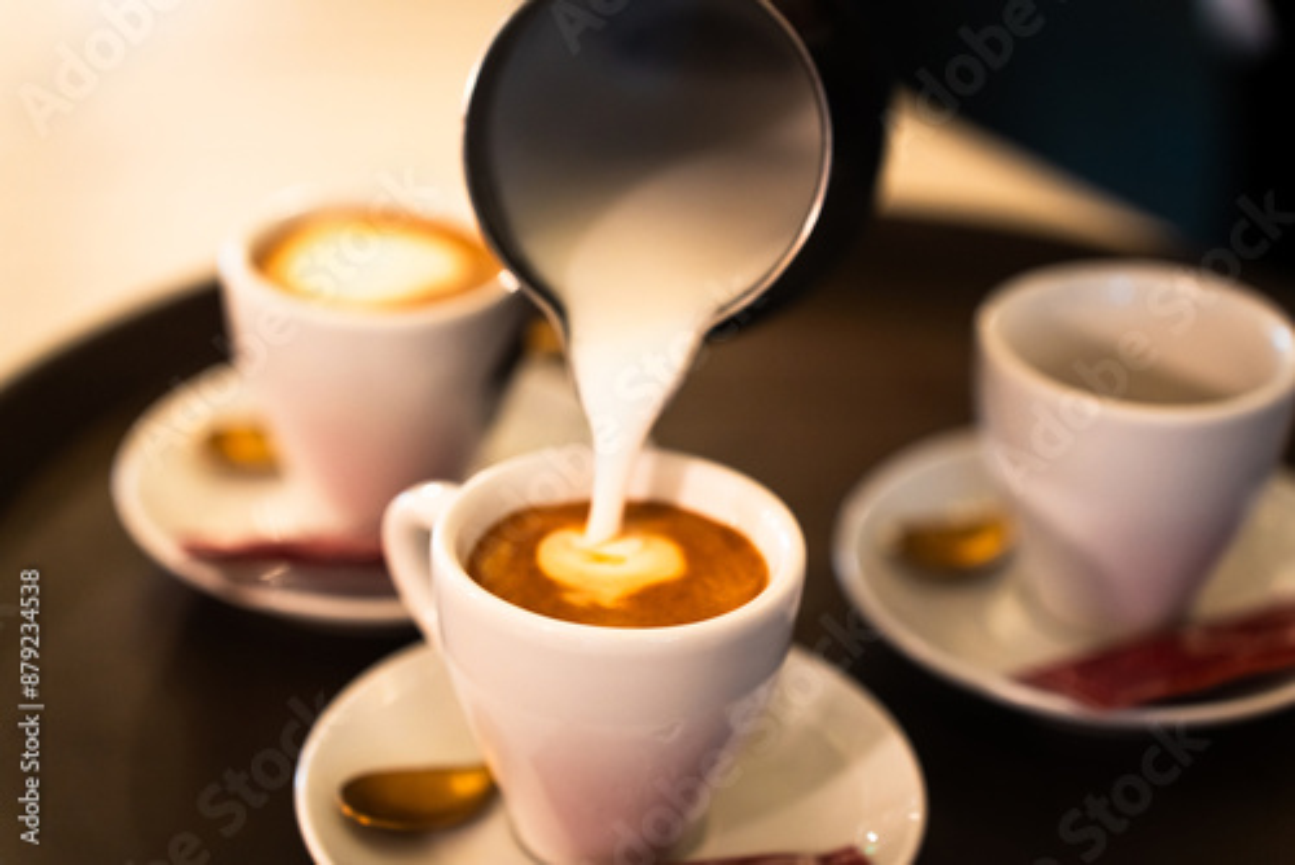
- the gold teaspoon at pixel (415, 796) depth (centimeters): 50
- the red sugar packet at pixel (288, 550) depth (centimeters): 57
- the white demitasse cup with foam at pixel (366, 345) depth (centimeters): 58
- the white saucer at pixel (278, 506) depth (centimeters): 62
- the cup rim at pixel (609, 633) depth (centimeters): 46
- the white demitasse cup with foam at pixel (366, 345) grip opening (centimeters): 7
